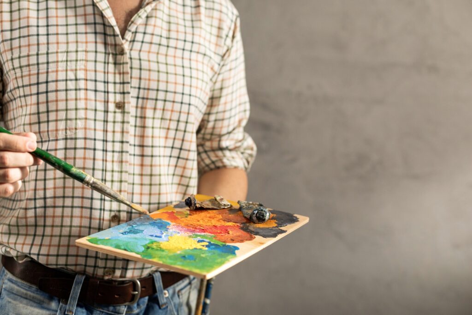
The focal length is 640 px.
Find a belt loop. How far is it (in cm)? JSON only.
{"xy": [159, 289], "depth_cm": 106.6}
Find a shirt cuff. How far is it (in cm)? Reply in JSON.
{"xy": [227, 155], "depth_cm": 121.2}
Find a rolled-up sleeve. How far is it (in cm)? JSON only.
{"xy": [227, 116], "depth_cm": 119.5}
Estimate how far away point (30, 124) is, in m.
1.01
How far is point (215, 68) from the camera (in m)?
1.15
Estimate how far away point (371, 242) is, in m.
1.41
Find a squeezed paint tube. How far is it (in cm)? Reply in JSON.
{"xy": [207, 203], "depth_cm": 101.5}
